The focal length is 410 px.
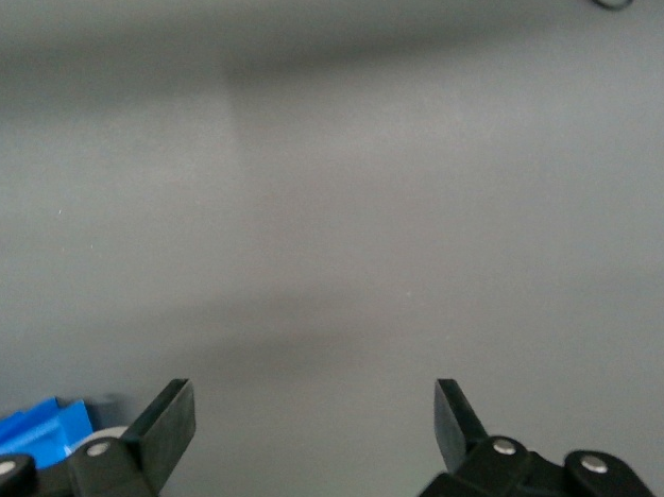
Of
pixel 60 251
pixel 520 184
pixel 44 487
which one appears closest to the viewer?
pixel 44 487

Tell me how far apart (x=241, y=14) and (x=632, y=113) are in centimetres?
51.9

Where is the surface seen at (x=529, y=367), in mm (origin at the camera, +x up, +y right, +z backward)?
(-175, 289, -596)

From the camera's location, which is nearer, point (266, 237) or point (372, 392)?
point (266, 237)

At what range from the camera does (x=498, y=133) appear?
0.54m

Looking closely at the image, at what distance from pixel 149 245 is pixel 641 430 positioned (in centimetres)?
77.4

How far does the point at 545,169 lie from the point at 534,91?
101mm

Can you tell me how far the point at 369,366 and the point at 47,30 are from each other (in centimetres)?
62.9

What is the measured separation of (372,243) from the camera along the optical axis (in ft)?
1.87

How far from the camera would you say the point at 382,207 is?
1.838 feet

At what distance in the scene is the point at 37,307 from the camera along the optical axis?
23.79 inches

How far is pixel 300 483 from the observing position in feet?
2.11

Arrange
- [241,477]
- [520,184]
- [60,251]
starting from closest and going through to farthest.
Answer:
[520,184] < [60,251] < [241,477]

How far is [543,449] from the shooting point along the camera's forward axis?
620 mm

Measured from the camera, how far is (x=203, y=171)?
1.835 feet

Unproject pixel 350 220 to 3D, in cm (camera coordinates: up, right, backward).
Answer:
(3.9, 2.5, -56.5)

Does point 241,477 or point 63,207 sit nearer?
point 63,207

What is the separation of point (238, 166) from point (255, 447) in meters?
0.43

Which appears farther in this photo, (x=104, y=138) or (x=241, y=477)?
(x=241, y=477)

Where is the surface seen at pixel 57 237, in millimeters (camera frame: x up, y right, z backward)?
(16, -392, -584)

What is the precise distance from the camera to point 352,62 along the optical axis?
527 millimetres

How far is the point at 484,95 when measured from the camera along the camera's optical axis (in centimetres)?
52.9

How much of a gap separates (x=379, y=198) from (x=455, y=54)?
0.20 metres
